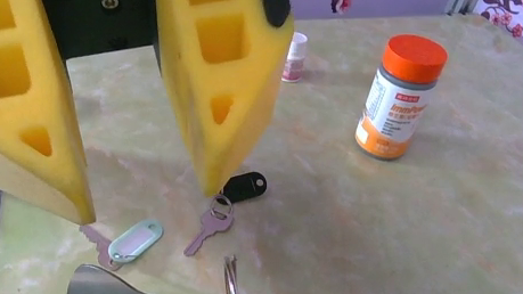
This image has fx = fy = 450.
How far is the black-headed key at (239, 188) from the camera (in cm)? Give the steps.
Physical size ≈ 4.1 cm
Edges: (223, 193), (266, 181)
Size in the image = √((266 - 223)² + (193 - 181)²) = 45 px
Depth = focal length × physical size / size in the image = 450 × 4.1 / 45 = 41.0 cm
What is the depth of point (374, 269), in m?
0.347
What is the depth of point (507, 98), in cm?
54.6
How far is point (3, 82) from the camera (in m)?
0.089
